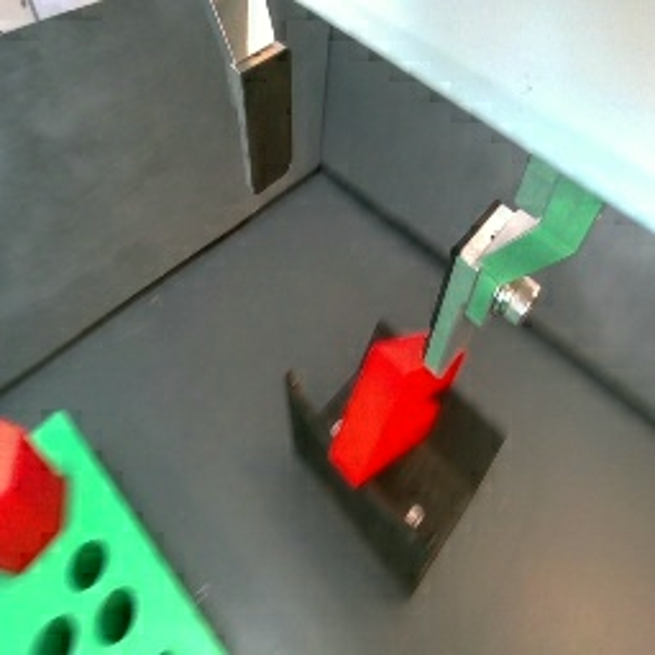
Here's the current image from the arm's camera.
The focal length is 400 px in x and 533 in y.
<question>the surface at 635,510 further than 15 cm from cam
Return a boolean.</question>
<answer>True</answer>
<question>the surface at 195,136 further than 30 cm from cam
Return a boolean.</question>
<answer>True</answer>
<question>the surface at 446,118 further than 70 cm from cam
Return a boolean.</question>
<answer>False</answer>
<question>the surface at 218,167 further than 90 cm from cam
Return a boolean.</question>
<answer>False</answer>
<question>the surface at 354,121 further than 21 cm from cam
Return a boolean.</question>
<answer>True</answer>
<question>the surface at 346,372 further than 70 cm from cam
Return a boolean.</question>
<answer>False</answer>
